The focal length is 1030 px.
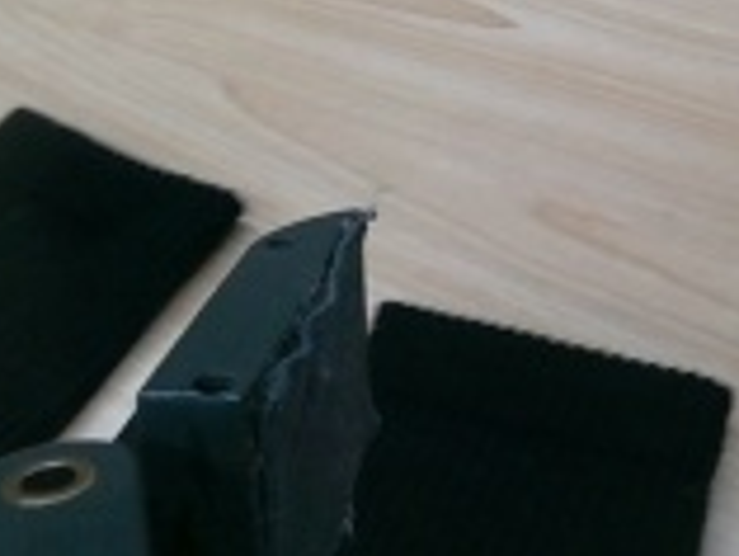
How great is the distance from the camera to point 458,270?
0.217 m

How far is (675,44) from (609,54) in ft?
0.056

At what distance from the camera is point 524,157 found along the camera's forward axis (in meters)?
0.234

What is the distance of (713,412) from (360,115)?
0.114 metres

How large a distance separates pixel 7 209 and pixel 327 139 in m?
0.074

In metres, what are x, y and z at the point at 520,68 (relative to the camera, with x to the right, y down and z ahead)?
(0.038, -0.053, 0.252)

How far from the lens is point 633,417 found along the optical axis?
18.6 centimetres

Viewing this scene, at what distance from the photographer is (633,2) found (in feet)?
0.852

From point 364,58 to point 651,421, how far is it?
12.6 centimetres

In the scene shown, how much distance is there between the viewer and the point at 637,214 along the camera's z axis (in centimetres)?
21.8

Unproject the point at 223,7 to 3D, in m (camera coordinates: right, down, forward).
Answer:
(-0.039, -0.074, 0.287)

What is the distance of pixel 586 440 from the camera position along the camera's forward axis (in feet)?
0.608

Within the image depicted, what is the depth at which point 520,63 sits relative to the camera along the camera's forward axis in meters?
0.253

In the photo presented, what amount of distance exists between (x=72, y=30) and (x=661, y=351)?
186 millimetres

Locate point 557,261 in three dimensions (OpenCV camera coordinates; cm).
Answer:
(4.0, -0.4, 21.4)

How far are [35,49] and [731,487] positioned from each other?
0.699ft

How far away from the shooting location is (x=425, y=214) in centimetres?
22.9

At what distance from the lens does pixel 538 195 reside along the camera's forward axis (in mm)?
226
